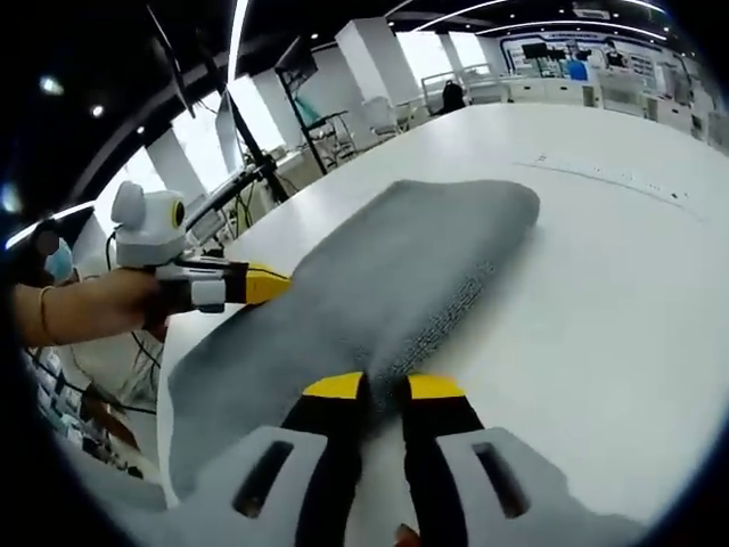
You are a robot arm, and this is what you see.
Say the depth of point <333, 111>.
[a] 1613.9cm [b] 202.5cm [c] 808.0cm [d] 404.5cm
d

What distance is point <261, 328> from the camera at?
[a] 16.9cm [b] 30.7cm
a

Point <361, 272> or point <367, 145>, farther from camera?
[a] point <367, 145> [b] point <361, 272>
a

Need depth of point <319, 409> from the camera.
[a] 7.4cm [b] 2.1cm [c] 3.9cm [d] 1.1cm
a

From point <505, 326>, how far is point <522, 365>?
[a] 5.1cm [b] 1.4cm [c] 2.7cm [d] 0.7cm
c

What is the true 3D distance from point <367, 145> to point <361, 272>?
[a] 170.6cm [b] 561.5cm [c] 1018.7cm [d] 309.5cm
d

Next: depth of point <505, 326> minus depth of point <522, 365>.
[a] 3.4cm [b] 2.1cm
b

